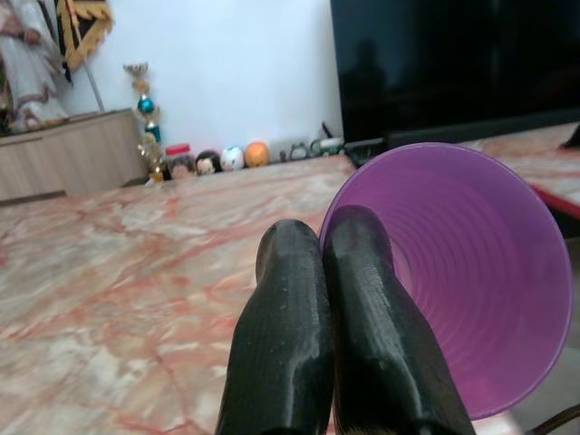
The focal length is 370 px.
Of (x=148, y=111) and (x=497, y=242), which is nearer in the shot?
(x=497, y=242)

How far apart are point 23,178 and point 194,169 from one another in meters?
0.568

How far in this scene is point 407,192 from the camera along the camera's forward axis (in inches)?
5.12

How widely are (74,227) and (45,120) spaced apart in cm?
81.3

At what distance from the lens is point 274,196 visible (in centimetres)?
69.8

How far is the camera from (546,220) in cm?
10.4

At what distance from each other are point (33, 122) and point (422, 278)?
1.481 m

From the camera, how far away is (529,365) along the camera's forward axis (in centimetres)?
9.7

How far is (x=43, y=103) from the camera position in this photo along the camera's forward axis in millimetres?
1286

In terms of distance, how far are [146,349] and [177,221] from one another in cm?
34.0

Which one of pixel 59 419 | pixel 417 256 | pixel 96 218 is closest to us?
pixel 417 256

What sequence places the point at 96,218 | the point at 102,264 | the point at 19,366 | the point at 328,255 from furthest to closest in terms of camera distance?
the point at 96,218 > the point at 102,264 > the point at 19,366 > the point at 328,255

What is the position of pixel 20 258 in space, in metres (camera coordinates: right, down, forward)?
(-0.451, 0.070, 0.596)

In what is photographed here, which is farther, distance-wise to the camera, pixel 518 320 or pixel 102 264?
pixel 102 264

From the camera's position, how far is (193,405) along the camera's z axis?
26.7 centimetres

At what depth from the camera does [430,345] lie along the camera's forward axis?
61 millimetres

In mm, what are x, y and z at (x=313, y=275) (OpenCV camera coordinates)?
(4, 12, 72)

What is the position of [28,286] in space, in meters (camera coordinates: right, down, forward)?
(-0.362, 0.096, 0.493)

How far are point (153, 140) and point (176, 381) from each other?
1.341 metres

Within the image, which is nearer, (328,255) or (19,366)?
(328,255)

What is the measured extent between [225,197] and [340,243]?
0.670 metres

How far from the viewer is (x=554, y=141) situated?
739 millimetres

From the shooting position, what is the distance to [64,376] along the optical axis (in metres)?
0.316
